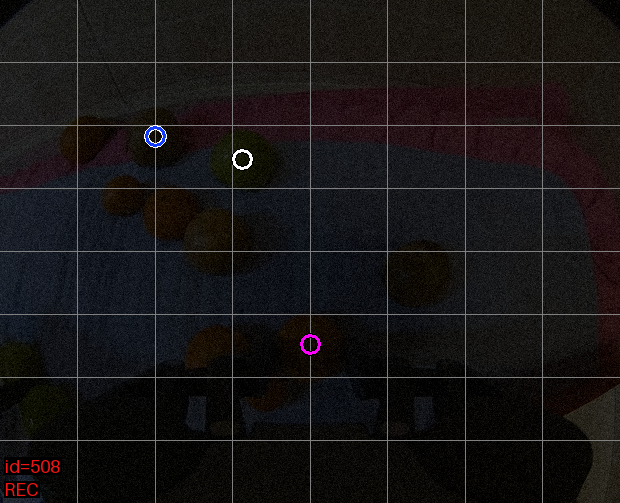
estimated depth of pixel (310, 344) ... 0.132 m
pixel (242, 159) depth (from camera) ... 0.186 m
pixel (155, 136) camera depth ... 0.188 m
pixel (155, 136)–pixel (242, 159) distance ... 0.083 m
